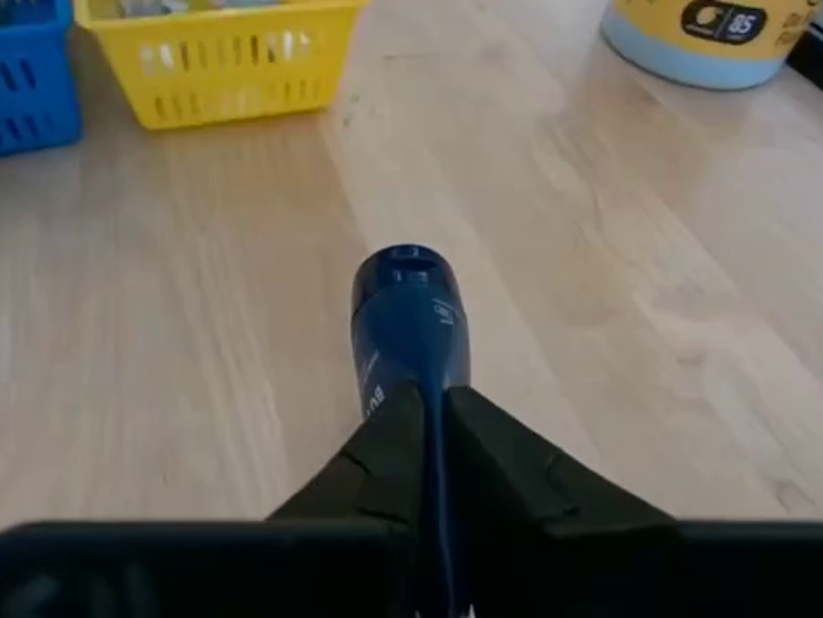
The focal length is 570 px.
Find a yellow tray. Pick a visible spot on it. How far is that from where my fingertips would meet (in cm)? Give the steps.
Where the fingertips would meet: pixel (426, 404), depth ≈ 10.9 cm
Yellow tray: pixel (209, 65), depth ≈ 22.8 cm
Forward = object depth − fingertip depth = 22.8 − 10.9 = 11.9 cm
Right of the fingertips ≈ -7.7 cm
Down from the fingertips ≈ -11.7 cm
Straight-line distance = √(forward² + right² + down²) = √(11.9² + (-7.7)² + (-11.7)²) = 18.4 cm
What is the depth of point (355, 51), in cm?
31.1
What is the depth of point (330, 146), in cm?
25.7
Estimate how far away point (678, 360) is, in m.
0.198
